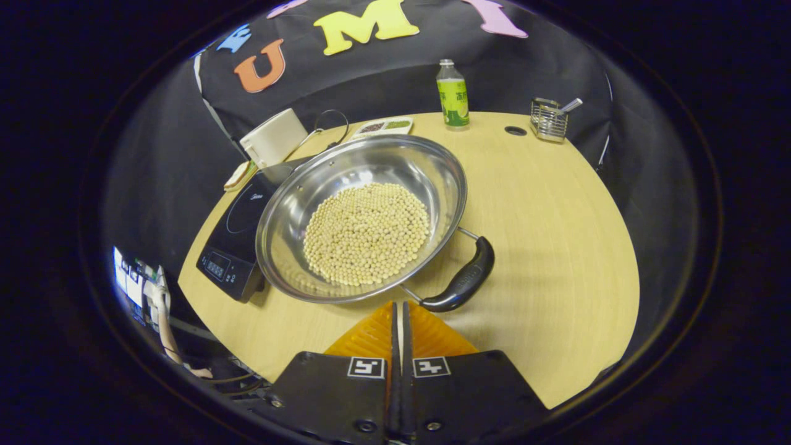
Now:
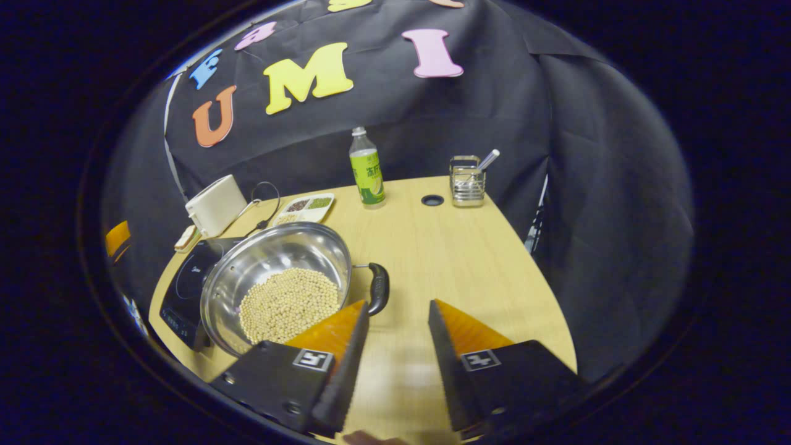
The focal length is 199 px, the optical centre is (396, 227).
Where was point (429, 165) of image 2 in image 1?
[503, 105]
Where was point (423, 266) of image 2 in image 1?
[521, 182]
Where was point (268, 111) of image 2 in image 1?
[326, 53]
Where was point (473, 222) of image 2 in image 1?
[558, 155]
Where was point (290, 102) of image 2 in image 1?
[351, 44]
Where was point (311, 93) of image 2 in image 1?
[374, 35]
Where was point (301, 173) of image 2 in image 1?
[368, 106]
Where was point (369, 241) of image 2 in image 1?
[462, 159]
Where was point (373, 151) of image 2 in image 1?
[461, 80]
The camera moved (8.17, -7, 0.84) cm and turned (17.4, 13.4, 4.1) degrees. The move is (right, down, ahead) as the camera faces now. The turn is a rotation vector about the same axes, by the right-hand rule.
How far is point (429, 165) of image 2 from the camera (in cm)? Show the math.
In image 1: (503, 105)
Lens distortion: too large to triangulate
Depth by eye ≈ 68.5 cm
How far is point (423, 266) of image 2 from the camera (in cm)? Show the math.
In image 1: (521, 182)
Lens distortion: too large to triangulate
Depth by eye ≈ 29.8 cm
